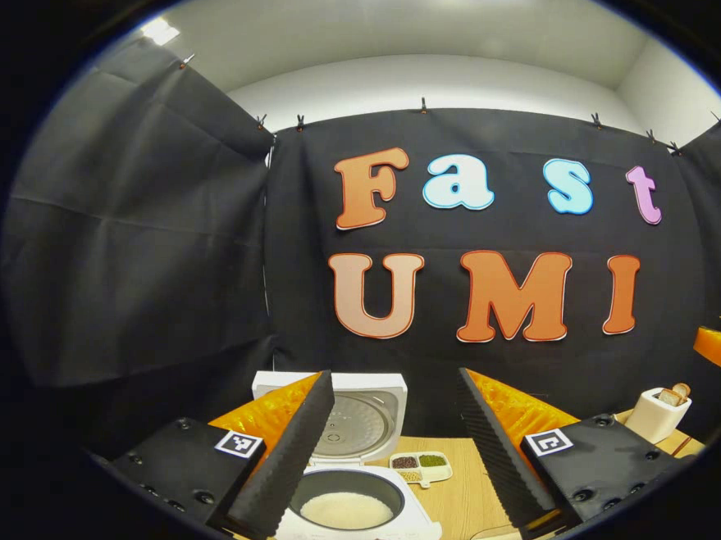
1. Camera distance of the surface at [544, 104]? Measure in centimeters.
I'd estimate 82.4 centimeters.
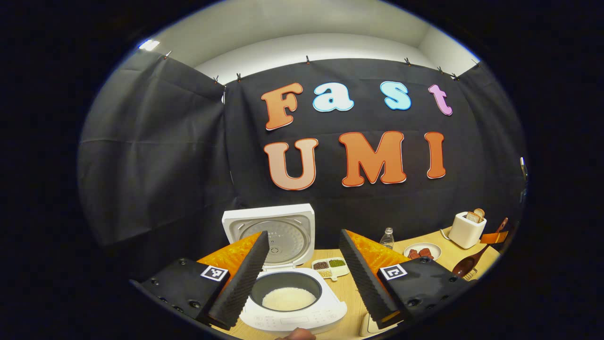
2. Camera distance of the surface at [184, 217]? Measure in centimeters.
I'd estimate 54.2 centimeters.
